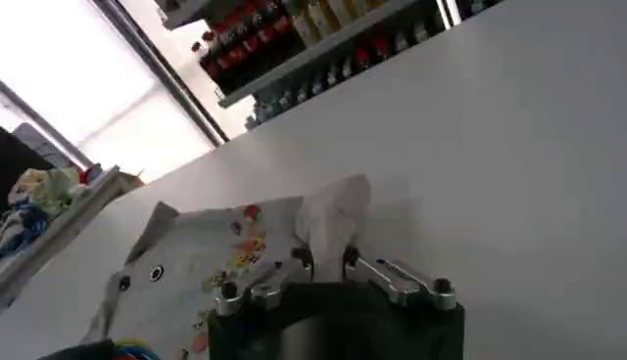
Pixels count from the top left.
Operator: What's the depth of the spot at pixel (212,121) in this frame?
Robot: 4.5 ft
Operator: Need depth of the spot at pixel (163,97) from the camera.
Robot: 7.3 ft
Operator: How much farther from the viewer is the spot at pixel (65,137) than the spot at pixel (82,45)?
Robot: 1.8 ft
